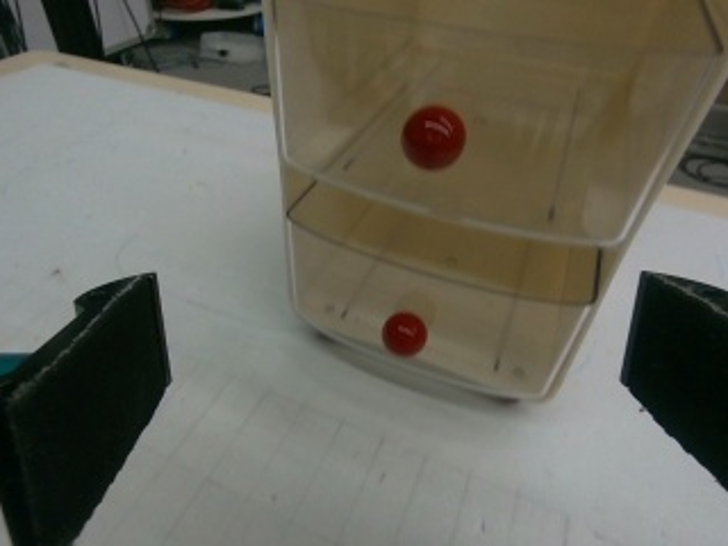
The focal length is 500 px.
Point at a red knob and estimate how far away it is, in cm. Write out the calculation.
Position in the image: (406, 331)
Edge pixels: (404, 312), (404, 356)
Apparent size = 356 − 312 = 44 px
Real size ≈ 1.6 cm
Depth = focal length × real size ÷ apparent size = 500 × 1.6 ÷ 44 = 18.2 cm
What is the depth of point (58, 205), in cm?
34.4
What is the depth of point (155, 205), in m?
0.345
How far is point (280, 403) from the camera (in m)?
0.227
